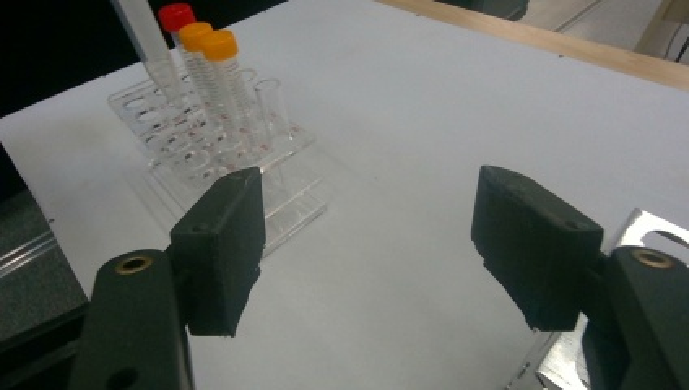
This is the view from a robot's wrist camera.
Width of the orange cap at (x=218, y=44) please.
2 centimetres
